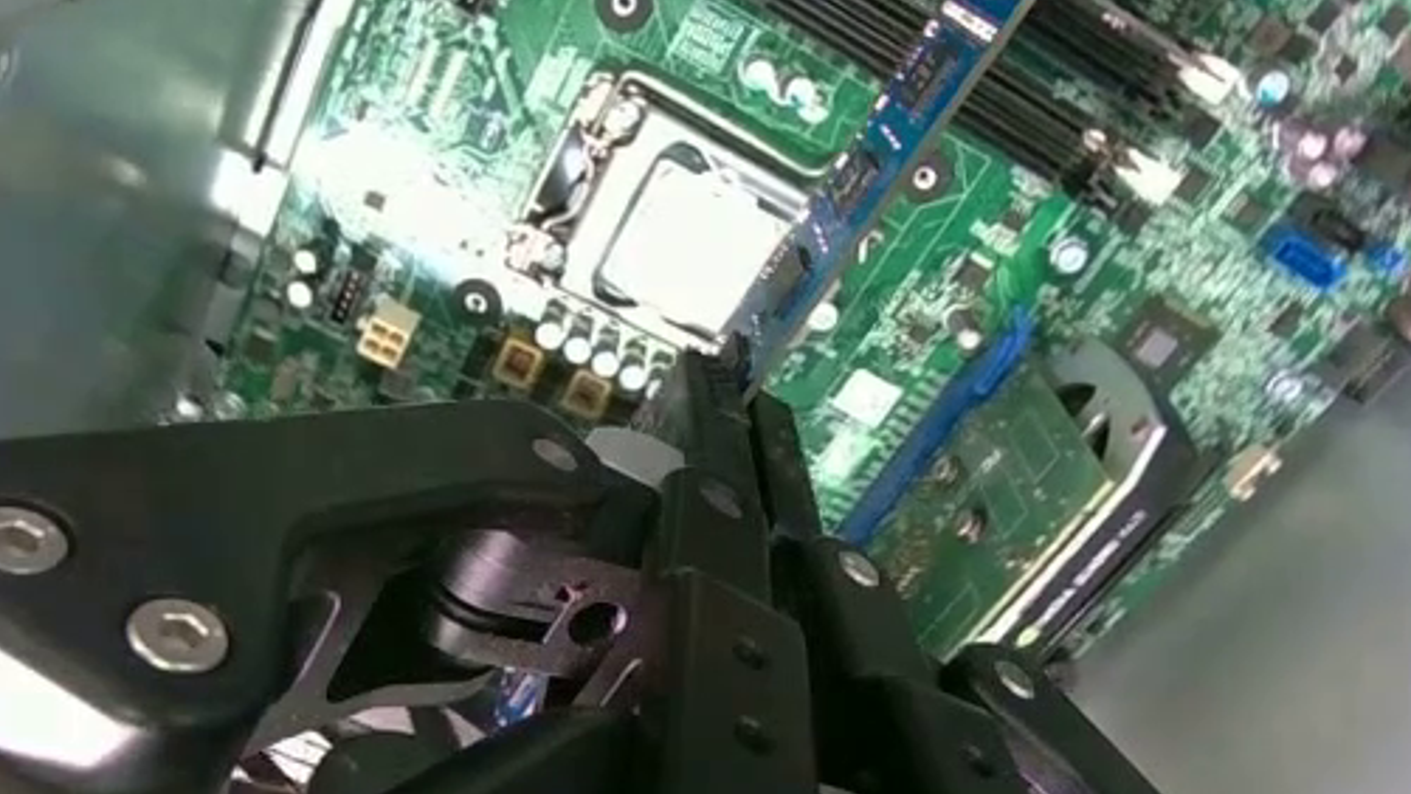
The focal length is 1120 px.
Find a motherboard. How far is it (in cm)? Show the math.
Position in the image: (1201, 215)
Edges: (353, 13), (1409, 373)
Size in the image = √((1409 − 353)² + (373 − 13)²) = 1116 px
Real size ≈ 25.0 cm
Distance = focal length × real size ÷ size in the image = 1120 × 25.0 ÷ 1116 = 25.1 cm
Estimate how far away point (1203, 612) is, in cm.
28.7
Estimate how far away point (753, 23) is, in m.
0.231
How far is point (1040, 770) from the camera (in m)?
0.114
